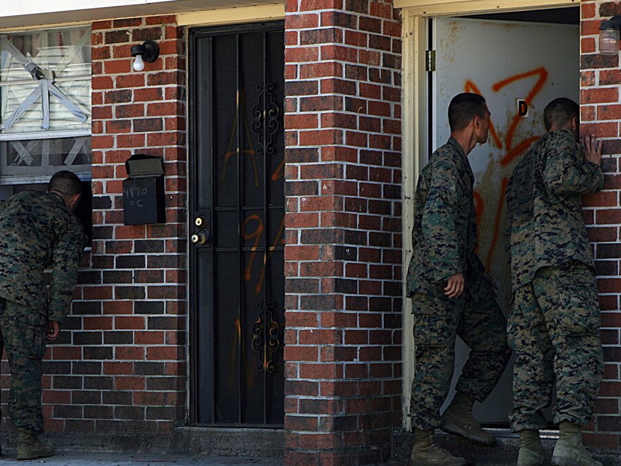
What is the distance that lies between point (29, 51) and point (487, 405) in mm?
4360

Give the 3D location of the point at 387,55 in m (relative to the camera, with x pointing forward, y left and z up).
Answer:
(15.98, -0.48, 1.11)

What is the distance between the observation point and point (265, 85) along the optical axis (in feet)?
55.1

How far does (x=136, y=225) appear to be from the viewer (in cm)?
1726

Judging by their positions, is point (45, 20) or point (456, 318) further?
point (45, 20)

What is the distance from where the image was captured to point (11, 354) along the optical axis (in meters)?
16.7

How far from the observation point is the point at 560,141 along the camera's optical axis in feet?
46.7

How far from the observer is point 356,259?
1542 centimetres

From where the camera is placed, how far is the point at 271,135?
1679 cm

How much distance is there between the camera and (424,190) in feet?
50.0

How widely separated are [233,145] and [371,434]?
2516 mm

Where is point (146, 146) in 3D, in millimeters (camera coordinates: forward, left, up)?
(17262, 1102, 580)

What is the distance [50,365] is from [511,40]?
395 centimetres

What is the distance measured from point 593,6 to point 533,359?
2055 millimetres

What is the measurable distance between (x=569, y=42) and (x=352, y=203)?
90.9 inches

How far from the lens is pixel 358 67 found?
51.0 feet

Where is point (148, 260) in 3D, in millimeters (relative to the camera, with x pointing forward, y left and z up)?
(17214, 1086, -187)

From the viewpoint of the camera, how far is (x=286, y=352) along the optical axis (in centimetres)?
1532

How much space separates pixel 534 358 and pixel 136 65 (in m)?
4.18
